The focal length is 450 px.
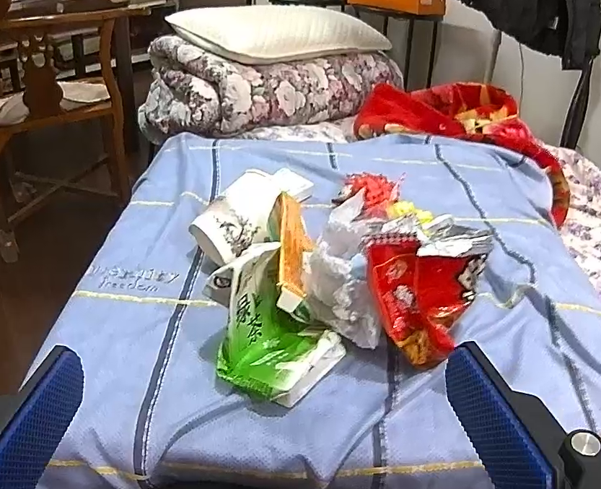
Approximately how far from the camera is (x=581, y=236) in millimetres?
829

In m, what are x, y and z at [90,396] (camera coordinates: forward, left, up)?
(0.258, 0.136, -0.103)

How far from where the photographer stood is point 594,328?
0.328 metres

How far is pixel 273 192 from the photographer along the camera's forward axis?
397 mm

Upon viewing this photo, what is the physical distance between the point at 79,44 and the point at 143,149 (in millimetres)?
1110

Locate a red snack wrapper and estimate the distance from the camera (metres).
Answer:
[415,296], 0.297 metres

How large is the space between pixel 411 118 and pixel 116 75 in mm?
1215

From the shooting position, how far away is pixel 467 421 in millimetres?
101

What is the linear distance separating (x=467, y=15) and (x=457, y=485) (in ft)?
5.786

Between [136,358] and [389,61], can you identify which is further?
[389,61]

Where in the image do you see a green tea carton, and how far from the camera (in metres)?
(264, 347), 0.300 metres

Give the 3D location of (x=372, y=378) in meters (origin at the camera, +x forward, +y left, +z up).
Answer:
(0.293, -0.050, -0.092)

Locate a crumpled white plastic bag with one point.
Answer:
(340,282)

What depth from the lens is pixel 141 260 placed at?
38.7 centimetres

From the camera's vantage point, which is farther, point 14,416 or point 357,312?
point 357,312

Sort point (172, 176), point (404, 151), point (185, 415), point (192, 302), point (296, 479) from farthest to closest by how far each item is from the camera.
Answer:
point (404, 151) > point (172, 176) > point (192, 302) > point (185, 415) > point (296, 479)

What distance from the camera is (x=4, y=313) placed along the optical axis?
96.0 cm

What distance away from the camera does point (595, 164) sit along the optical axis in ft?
4.478

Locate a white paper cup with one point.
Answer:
(224, 231)

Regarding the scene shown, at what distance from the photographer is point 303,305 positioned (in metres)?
0.287

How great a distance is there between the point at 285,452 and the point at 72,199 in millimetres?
1465

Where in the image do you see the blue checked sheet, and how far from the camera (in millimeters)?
(426,421), 263 millimeters
